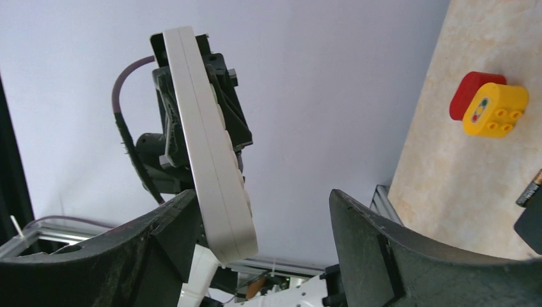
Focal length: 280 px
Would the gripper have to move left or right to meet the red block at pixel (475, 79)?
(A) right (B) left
(A) right

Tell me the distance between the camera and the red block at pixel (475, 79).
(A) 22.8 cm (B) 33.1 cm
(B) 33.1 cm

